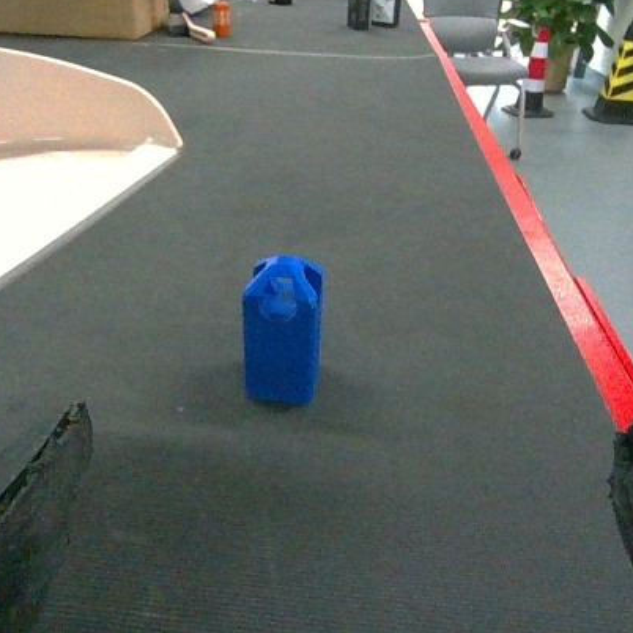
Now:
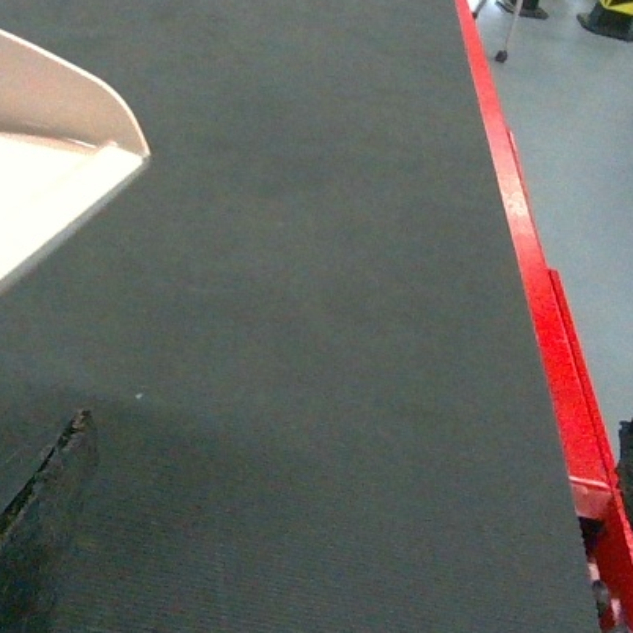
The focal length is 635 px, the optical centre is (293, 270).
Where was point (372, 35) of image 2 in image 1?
[377, 119]
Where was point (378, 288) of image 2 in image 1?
[406, 306]
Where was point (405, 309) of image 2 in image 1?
[435, 320]
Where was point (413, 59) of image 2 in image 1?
[418, 132]
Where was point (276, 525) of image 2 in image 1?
[324, 506]
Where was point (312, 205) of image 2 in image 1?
[335, 248]
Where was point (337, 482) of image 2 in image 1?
[383, 466]
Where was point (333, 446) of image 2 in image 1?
[375, 436]
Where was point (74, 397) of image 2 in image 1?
[119, 413]
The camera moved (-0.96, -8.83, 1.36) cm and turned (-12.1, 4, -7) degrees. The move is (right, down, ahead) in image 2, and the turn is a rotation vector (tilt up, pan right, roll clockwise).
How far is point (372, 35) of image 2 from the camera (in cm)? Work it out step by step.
Same point in image 1: (377, 119)
Lens distortion: small
Without the rotation = (377, 119) rotated by (12.1, -4, 7) degrees = (364, -20)
Shift in y = -20 - 35 = -55 px
Pixels from centre = -20 - 270 = -290 px
Depth = (focal length × move down - pixels from centre × move ahead) / shift = (635 × (-8.83) - (-290) × 1.36) / (-55) = (-5607.05 - (-394.4)) / (-55) = -5212.65 / (-55) = 94.8 cm
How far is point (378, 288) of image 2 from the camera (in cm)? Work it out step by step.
Same point in image 1: (406, 306)
Lens distortion: small
Without the rotation = (406, 306) rotated by (12.1, -4, 7) degrees = (364, 183)
Shift in y = 183 - 288 = -105 px
Pixels from centre = 183 - 270 = -87 px
Depth = (focal length × move down - pixels from centre × move ahead) / shift = (635 × (-8.83) - (-87) × 1.36) / (-105) = (-5607.05 - (-118.32)) / (-105) = -5488.73 / (-105) = 52.3 cm
